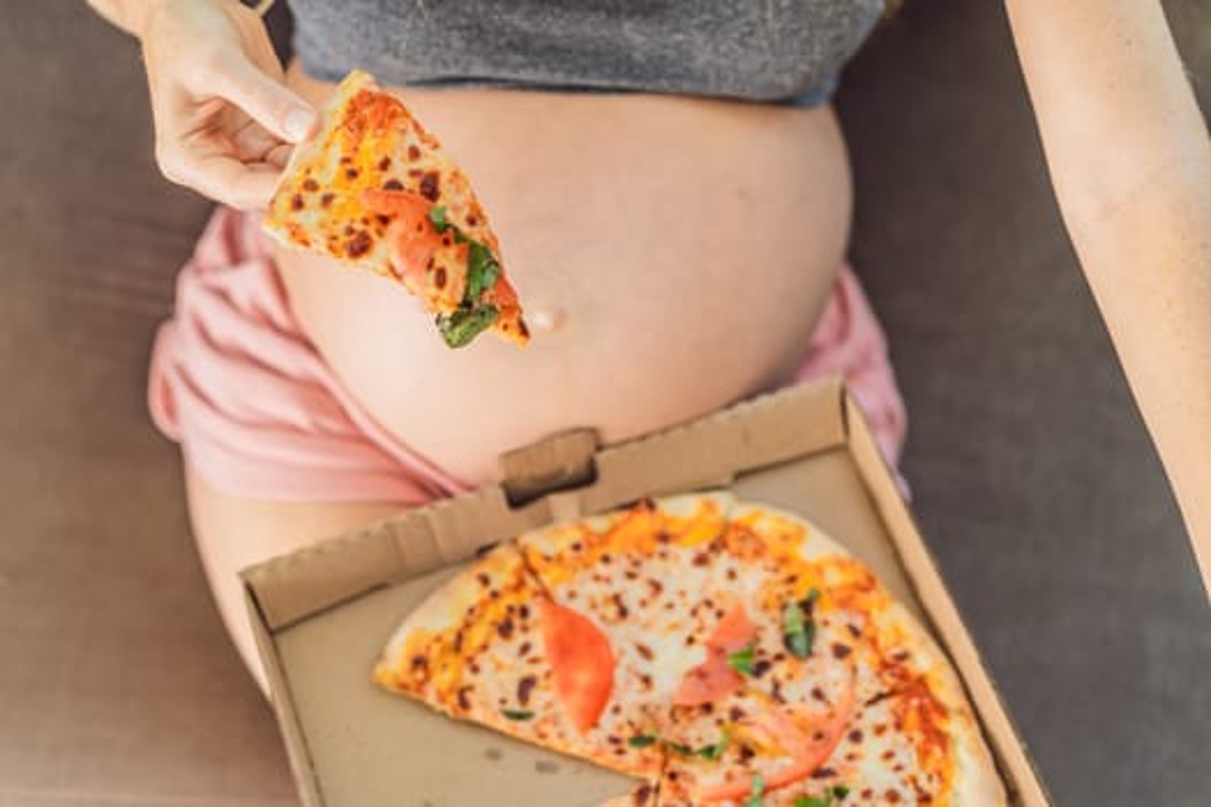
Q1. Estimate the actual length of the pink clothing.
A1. 37.2 centimetres

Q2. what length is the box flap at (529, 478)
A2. 30.3 centimetres

